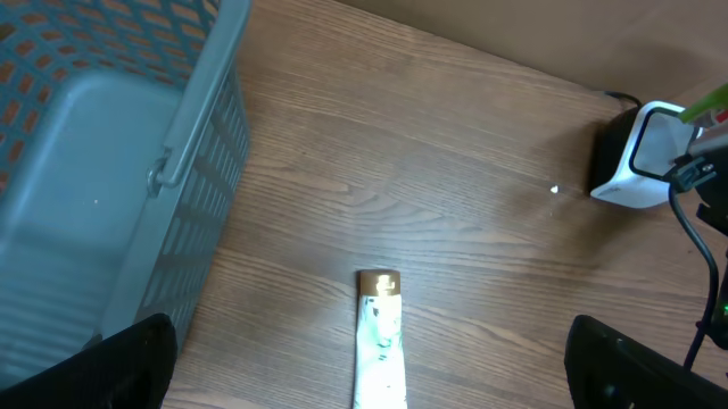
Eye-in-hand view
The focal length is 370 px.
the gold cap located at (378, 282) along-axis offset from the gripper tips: 276 millimeters
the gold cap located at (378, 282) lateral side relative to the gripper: Right
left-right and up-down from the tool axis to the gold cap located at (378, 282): Right by 14 millimeters, down by 197 millimeters
